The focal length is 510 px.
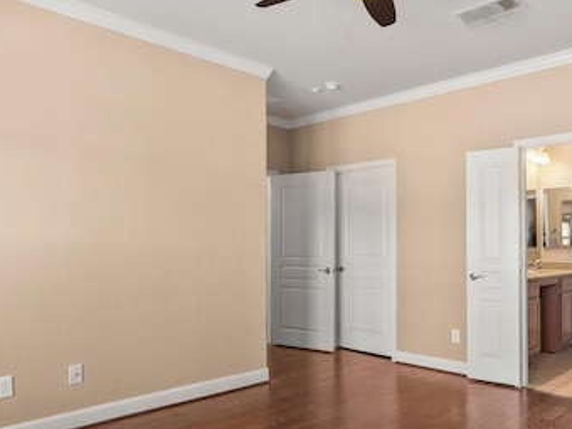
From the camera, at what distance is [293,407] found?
3.89 metres

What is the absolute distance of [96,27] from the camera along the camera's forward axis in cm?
389

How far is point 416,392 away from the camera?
419 centimetres

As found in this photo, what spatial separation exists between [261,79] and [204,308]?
2.15m

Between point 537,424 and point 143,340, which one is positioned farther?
point 143,340

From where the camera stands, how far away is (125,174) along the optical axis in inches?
156

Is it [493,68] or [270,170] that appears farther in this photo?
[270,170]

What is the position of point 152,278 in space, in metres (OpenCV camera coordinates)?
(-1.01, 0.50, 4.04)

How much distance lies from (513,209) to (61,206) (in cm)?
362

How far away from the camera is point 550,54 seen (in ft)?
13.9

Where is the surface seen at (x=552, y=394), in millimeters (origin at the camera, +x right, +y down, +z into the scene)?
(2262, 1523, 3995)

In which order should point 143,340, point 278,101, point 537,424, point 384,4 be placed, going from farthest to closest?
point 278,101 → point 143,340 → point 537,424 → point 384,4

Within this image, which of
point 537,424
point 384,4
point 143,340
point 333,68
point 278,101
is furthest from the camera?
point 278,101

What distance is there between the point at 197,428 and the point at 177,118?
239 centimetres

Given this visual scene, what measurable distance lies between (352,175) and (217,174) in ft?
6.70

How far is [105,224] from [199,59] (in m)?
1.60

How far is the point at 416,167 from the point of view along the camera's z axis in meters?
5.30

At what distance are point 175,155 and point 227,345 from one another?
65.6 inches

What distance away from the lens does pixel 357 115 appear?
5932 millimetres

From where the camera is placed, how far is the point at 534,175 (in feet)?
22.1

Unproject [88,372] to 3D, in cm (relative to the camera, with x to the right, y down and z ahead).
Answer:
(-137, 112, 369)

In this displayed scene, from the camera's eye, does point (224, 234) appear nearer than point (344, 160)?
Yes

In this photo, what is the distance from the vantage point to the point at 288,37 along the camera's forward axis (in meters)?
4.12
